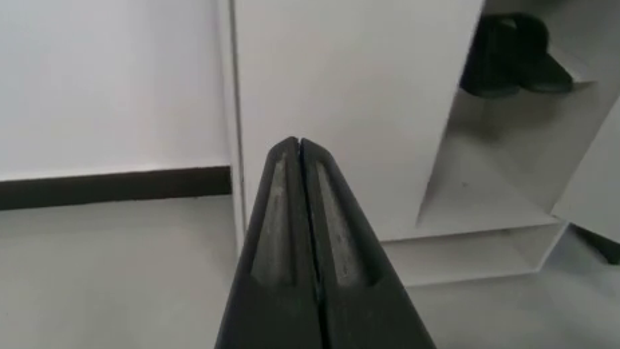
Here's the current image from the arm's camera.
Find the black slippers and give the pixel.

(513, 52)

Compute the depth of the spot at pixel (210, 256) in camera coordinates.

681 mm.

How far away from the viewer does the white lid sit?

Not in the image.

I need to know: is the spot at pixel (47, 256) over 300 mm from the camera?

Yes.

